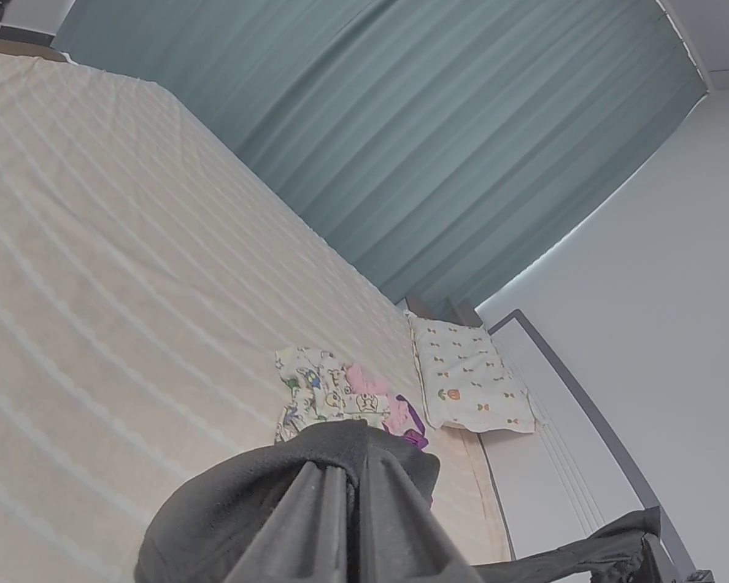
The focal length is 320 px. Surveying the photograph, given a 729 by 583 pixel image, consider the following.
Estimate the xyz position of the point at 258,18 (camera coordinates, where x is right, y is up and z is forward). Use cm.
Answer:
(-54.4, 143.6, 129.3)

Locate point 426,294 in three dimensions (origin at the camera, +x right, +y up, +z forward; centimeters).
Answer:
(37.6, -2.1, 193.0)

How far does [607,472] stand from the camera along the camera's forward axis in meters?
0.715

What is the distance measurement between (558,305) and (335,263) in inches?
41.69

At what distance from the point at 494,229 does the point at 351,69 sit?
115.6cm

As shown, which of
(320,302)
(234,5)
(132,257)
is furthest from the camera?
(234,5)

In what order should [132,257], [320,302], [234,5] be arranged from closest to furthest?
[132,257] < [320,302] < [234,5]

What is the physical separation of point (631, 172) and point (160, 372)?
238.8 cm

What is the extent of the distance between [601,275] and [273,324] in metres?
1.431

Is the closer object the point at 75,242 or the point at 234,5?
the point at 75,242

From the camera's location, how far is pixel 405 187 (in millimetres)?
1654

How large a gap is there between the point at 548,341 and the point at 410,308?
2.560ft

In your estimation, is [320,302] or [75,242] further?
[320,302]

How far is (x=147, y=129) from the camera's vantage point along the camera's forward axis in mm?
813

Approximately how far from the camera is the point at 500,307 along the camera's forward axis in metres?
1.737

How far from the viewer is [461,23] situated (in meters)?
1.282

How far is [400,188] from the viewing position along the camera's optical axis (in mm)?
1654

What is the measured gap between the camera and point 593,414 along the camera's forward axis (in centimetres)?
88.6

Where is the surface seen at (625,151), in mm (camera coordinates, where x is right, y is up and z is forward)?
(1560, 822, 1485)

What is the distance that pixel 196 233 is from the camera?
703 millimetres

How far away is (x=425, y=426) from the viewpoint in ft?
3.094

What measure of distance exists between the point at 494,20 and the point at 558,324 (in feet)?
5.070

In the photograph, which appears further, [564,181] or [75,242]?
[564,181]
